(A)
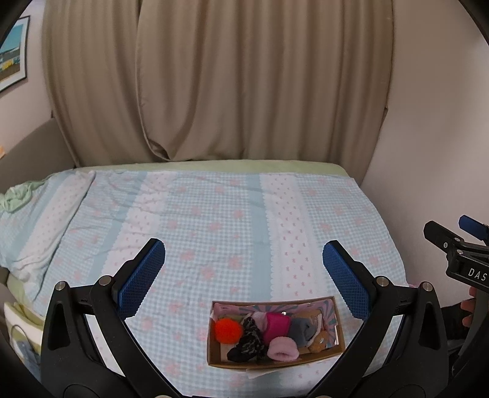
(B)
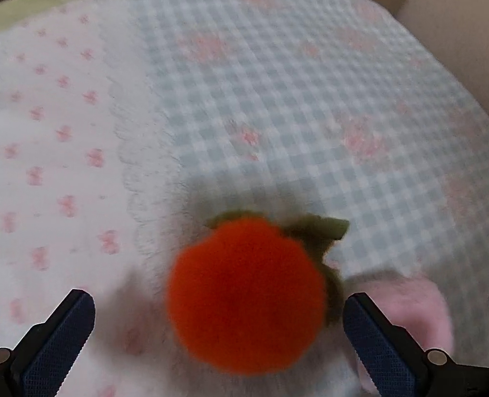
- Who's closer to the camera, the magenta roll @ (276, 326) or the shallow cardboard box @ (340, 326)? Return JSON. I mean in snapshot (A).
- {"result": "shallow cardboard box"}
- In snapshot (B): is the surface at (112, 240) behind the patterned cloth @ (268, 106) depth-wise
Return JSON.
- {"result": false}
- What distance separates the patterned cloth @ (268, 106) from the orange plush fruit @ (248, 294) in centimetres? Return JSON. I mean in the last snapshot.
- {"result_cm": 17.6}
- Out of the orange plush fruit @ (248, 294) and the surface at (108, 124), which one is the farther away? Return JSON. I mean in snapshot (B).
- {"result": "surface at (108, 124)"}
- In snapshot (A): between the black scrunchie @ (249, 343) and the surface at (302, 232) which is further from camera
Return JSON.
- {"result": "surface at (302, 232)"}
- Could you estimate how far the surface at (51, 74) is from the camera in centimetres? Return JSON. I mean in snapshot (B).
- {"result_cm": 22.6}
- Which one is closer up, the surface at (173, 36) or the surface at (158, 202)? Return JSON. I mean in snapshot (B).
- {"result": "surface at (158, 202)"}
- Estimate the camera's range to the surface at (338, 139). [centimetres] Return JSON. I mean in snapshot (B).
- {"result_cm": 25.2}
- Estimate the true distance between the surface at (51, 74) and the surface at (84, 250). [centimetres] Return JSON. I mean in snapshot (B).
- {"result_cm": 18.4}
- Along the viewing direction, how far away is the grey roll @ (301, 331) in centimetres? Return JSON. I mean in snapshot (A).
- {"result_cm": 35.8}
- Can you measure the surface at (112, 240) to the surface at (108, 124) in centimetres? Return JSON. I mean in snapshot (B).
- {"result_cm": 9.7}
